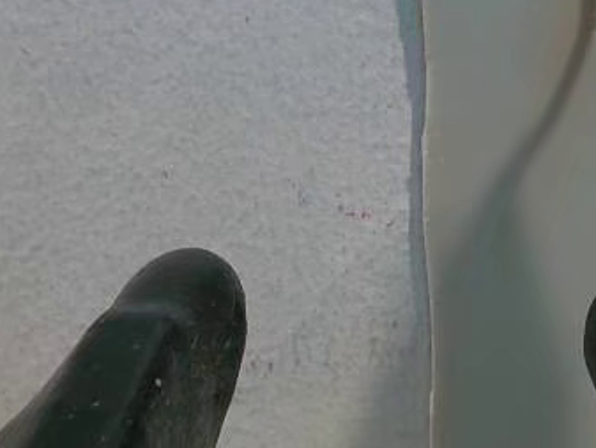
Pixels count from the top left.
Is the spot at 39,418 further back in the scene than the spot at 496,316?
no
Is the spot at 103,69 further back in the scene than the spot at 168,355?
yes
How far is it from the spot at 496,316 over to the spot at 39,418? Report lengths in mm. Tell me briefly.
Close to 149 mm.
